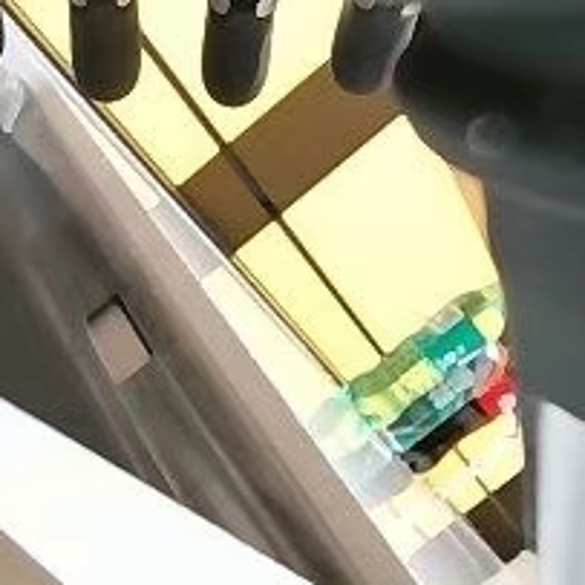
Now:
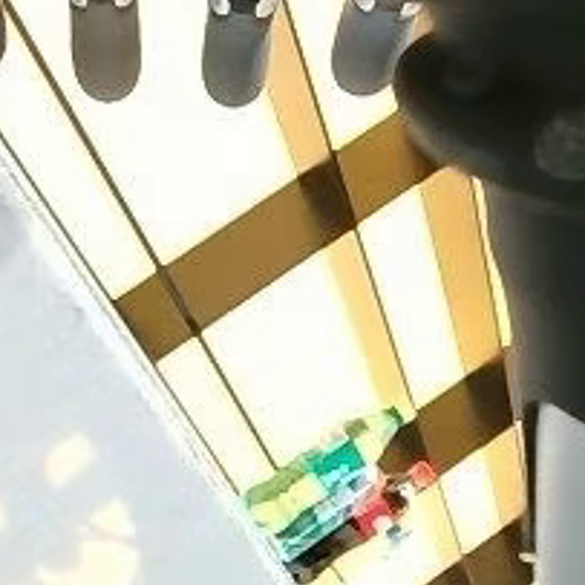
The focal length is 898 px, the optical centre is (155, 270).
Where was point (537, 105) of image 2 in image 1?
on the gripper
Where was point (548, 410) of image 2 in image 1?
on the gripper
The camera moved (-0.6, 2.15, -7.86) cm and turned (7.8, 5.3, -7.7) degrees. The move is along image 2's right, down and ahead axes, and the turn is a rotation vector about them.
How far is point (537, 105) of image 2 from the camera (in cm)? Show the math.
In image 1: it moves with the camera, so can't triangulate
Depth by eye ≈ 7.2 cm
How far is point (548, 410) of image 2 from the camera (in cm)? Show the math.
In image 1: it moves with the camera, so can't triangulate
Depth by eye ≈ 9.8 cm
